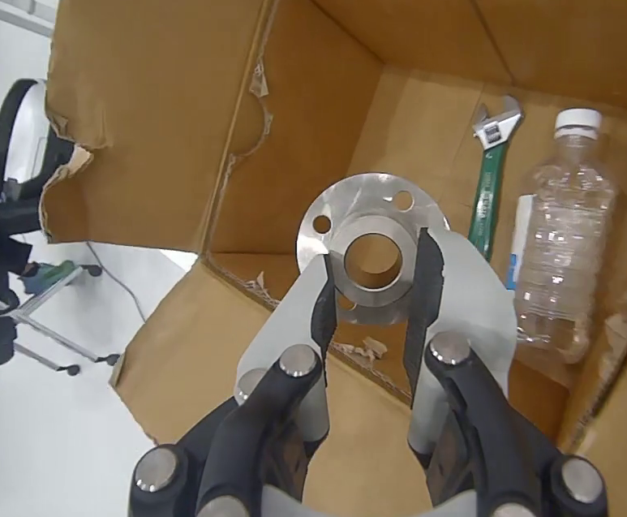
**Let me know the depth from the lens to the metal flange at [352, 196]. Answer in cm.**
13 centimetres.

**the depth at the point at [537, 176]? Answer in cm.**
28 centimetres.

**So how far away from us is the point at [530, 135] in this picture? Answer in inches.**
12 inches.

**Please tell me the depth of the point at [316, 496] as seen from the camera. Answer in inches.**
9 inches.

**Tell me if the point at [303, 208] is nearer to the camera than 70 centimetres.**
Yes.

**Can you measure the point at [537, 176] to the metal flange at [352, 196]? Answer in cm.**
22 centimetres.

